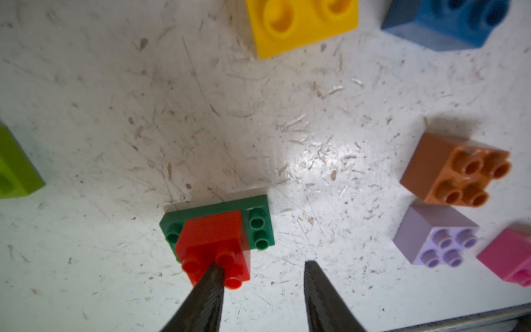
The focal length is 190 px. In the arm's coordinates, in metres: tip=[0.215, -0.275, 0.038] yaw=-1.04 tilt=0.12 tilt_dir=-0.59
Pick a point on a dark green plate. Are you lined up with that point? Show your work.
Dark green plate: at (257, 227)
Spot straight below the gripper: (261, 243)
Gap right in the image ≈ -0.002 m
Gap up in the image ≈ 0.012 m
Image right, in the arm's axes = (cos(yaw), sin(yaw)) = (cos(-1.04), sin(-1.04)) = (0.506, -0.862)
Image up, in the arm's axes = (-sin(yaw), cos(yaw)) = (0.862, 0.506)
Move = gap right × image right + gap up × image up = -0.002 × (0.506, -0.862) + 0.012 × (0.862, 0.506) = (0.009, 0.008) m
Target = tip + move = (0.215, -0.275) + (0.009, 0.008) = (0.224, -0.267) m
Length of the move = √(0.009² + 0.008²) = 0.012 m
Lined up (within 0.02 m)? 0.012 < 0.02, so yes
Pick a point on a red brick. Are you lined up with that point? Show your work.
Red brick: at (213, 244)
Spot straight below the gripper: (261, 243)
Gap right in the image ≈ -0.024 m
Gap up in the image ≈ 0.018 m
Image right, in the arm's axes = (cos(yaw), sin(yaw)) = (cos(-1.04), sin(-1.04)) = (0.506, -0.862)
Image up, in the arm's axes = (-sin(yaw), cos(yaw)) = (0.862, 0.506)
Move = gap right × image right + gap up × image up = -0.024 × (0.506, -0.862) + 0.018 × (0.862, 0.506) = (0.003, 0.030) m
Target = tip + move = (0.215, -0.275) + (0.003, 0.030) = (0.218, -0.245) m
Length of the move = √(0.003² + 0.030²) = 0.030 m
Lined up (within 0.02 m)? 0.030 ≥ 0.02, so no
